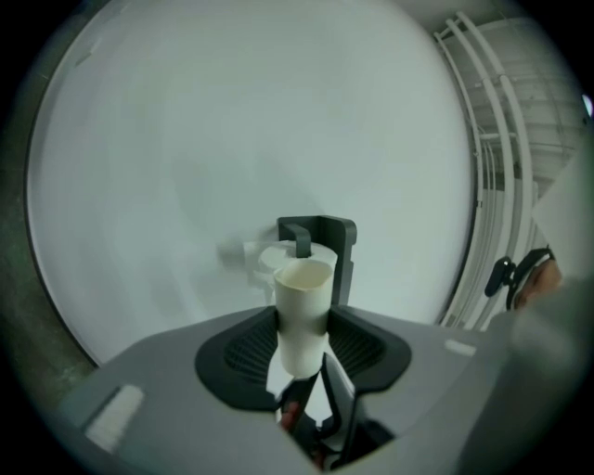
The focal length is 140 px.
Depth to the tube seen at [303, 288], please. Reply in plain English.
Along the camera's viewing axis, the tube seen at [303, 288] is 3.8 in out.
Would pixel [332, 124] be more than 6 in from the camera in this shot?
Yes
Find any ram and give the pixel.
I can't tell, because I don't see any ram.
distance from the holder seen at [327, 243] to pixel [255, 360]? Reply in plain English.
As the crow flies, the holder seen at [327, 243] to pixel [255, 360] is 7.3 in.
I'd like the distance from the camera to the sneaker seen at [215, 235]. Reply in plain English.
I can't answer that: there isn't a sneaker in the photo.
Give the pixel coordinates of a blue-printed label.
I'd need a view that shows the blue-printed label, and this one doesn't.
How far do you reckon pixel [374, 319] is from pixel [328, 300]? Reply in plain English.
A straight line from pixel [374, 319] to pixel [328, 300] would be 1.4 in long.
